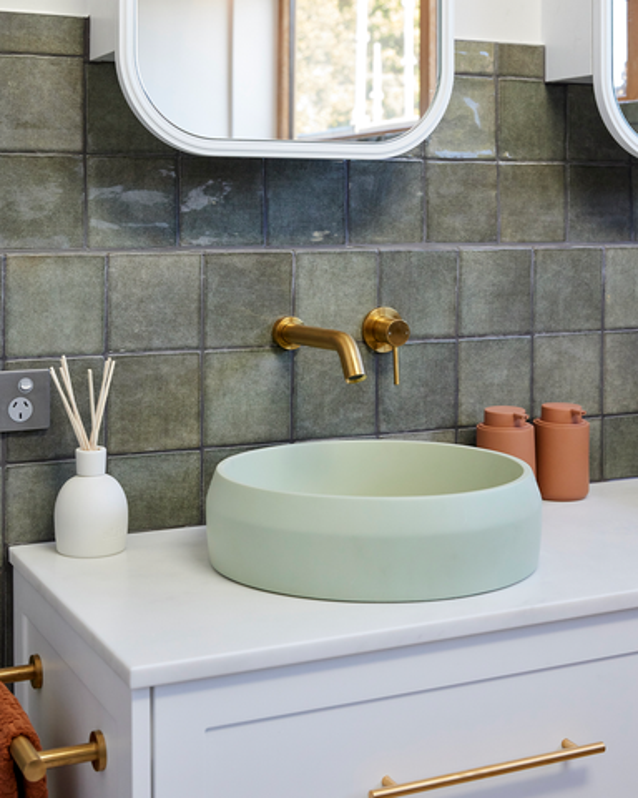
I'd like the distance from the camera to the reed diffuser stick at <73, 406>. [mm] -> About 1871 mm
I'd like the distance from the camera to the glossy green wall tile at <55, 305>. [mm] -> About 1923 mm
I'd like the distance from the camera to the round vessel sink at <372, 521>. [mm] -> About 1680 mm
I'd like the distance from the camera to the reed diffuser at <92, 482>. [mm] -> About 1865 mm
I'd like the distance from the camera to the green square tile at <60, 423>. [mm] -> About 1949 mm
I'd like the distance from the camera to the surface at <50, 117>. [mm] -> About 1907 mm
